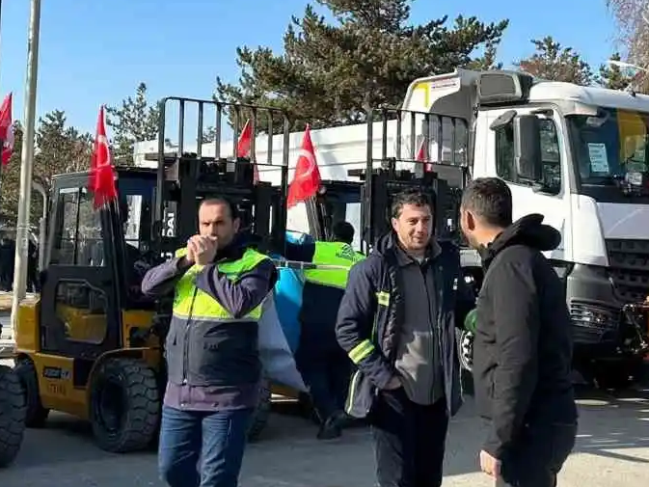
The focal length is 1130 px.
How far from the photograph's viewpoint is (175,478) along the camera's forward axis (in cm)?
522

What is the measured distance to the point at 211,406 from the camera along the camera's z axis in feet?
16.4

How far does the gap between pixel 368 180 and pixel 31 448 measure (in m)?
3.70

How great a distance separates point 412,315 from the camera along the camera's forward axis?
4.90 m

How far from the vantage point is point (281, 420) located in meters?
10.00

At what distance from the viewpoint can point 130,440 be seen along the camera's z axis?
8202 millimetres

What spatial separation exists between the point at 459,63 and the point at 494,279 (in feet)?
93.8

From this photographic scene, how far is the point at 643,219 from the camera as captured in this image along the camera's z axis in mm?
10420

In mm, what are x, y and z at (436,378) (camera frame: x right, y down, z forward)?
(485, 580, 4870)

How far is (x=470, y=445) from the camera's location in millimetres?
8601

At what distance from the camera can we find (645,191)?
10.6m

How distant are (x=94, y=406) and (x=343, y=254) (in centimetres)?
224

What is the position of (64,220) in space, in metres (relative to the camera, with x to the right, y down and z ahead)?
(-2.14, -0.20, 9.38)

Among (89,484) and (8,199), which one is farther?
(8,199)

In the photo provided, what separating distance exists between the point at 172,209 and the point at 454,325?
16.4ft

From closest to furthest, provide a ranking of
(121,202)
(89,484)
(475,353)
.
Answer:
(475,353) → (89,484) → (121,202)

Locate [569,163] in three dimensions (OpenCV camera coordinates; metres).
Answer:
(2.28, -0.74, 10.35)

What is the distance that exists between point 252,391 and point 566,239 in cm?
577

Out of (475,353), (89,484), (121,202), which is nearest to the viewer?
(475,353)

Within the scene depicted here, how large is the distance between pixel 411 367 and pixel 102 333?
447 centimetres

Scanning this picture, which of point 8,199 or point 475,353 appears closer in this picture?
point 475,353

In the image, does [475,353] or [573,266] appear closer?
[475,353]

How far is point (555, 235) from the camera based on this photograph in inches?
169
